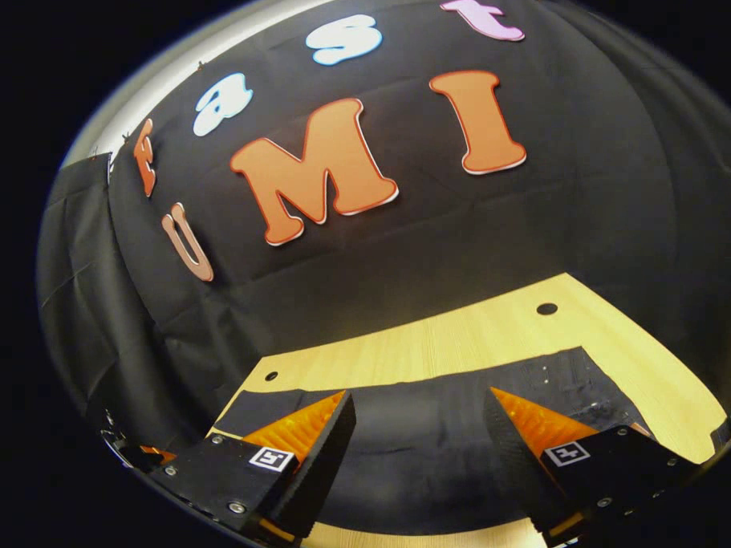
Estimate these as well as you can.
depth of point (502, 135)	452 millimetres
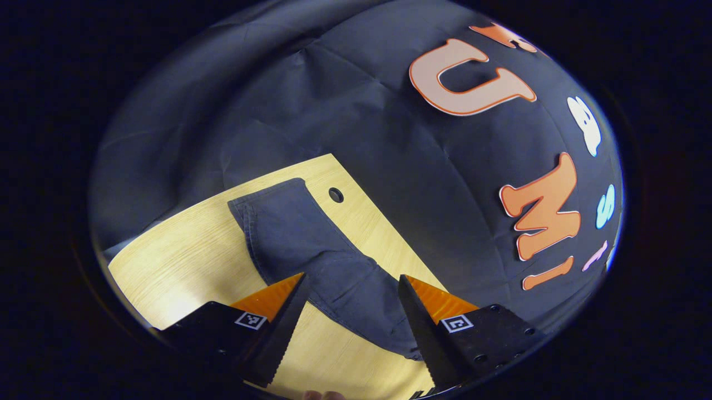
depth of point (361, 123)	571 millimetres
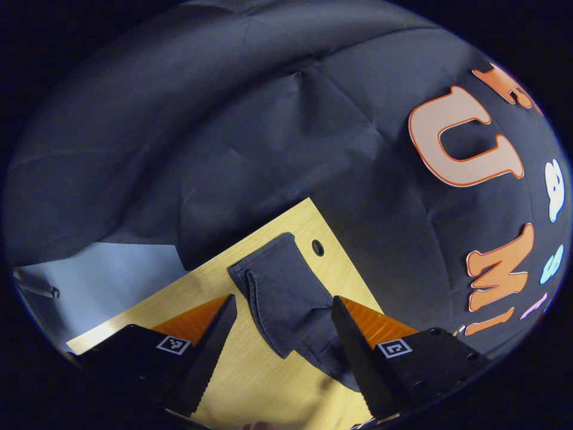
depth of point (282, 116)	545 millimetres
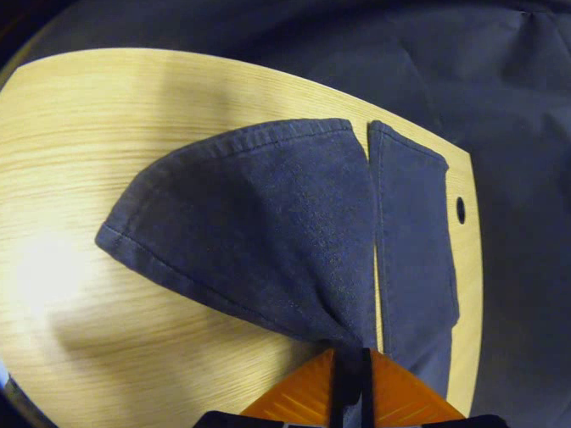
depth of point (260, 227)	159 millimetres
